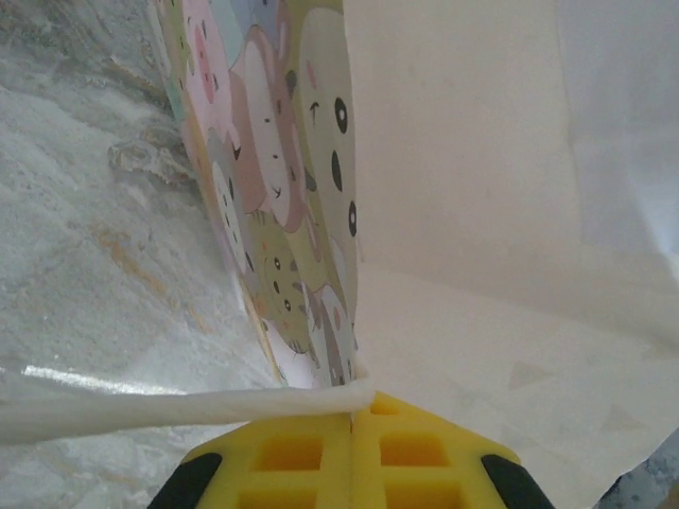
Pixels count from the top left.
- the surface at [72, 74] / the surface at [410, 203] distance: 274 mm.
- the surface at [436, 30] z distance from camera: 349 mm.
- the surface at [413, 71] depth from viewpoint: 351 mm.
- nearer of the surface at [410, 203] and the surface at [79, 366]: The surface at [79, 366].
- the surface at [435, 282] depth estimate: 394 mm.
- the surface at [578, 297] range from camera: 447 mm.
